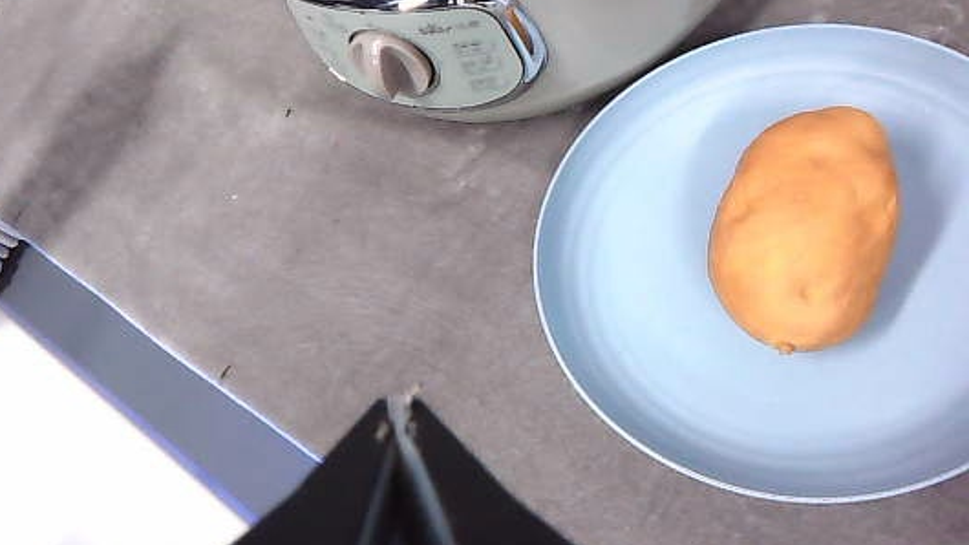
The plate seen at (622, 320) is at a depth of 35.9 cm.
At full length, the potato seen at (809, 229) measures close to 9.2 cm.
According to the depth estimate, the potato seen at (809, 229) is 28.8 cm from the camera.
